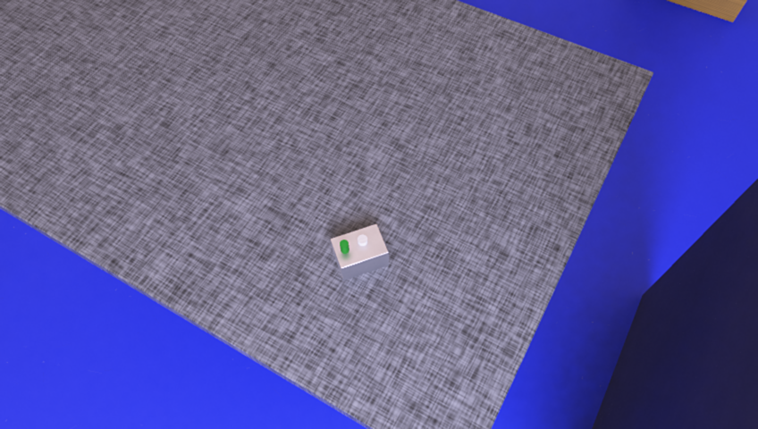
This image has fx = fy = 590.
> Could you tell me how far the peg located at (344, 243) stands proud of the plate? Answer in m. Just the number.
0.019
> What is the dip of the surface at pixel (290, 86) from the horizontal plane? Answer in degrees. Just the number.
0
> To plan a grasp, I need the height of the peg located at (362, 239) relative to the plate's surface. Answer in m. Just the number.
0.007
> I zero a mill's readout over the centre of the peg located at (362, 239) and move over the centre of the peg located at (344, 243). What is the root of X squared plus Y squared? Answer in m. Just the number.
0.027
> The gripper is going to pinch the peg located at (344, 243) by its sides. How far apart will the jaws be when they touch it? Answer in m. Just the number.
0.012
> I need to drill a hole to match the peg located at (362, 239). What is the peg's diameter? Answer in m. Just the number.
0.014
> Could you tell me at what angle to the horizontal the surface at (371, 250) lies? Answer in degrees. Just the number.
0
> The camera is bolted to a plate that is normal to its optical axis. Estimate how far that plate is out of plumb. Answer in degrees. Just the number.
60
